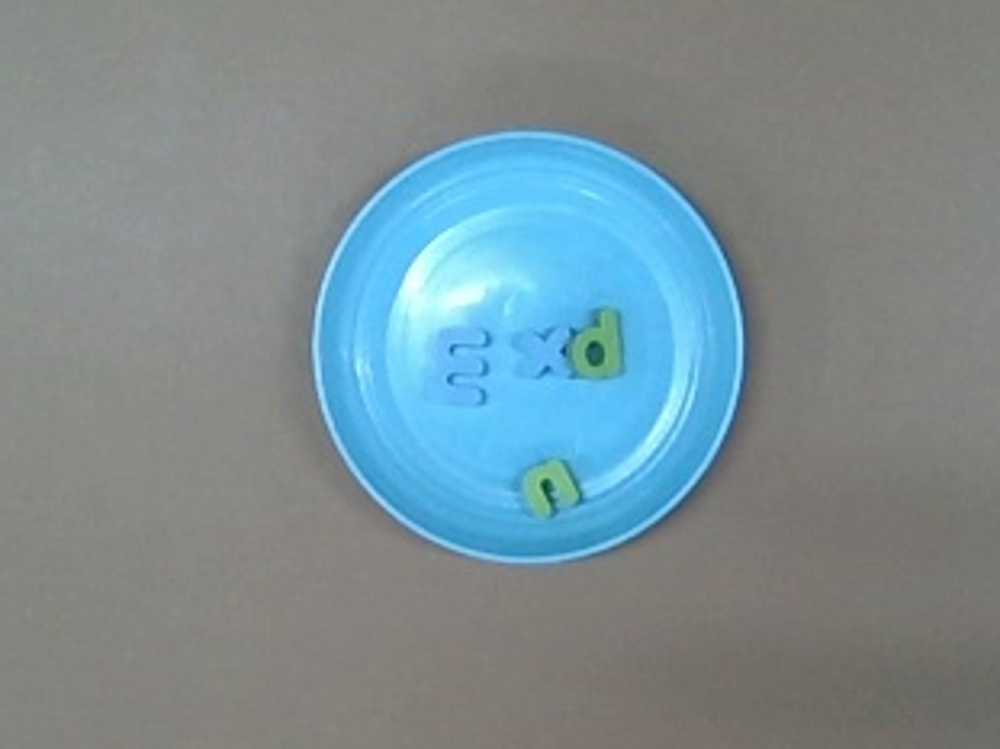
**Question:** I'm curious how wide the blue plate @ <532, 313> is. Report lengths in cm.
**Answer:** 19.8 cm.

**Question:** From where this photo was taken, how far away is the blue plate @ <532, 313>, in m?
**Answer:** 0.591 m.

